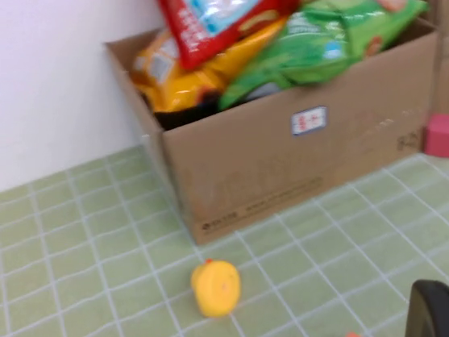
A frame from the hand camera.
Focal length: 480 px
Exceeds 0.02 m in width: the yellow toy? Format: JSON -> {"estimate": true}
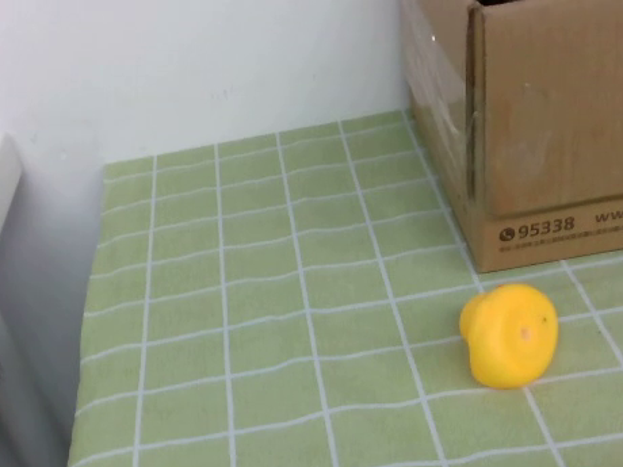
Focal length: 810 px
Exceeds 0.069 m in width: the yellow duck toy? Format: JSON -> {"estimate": false}
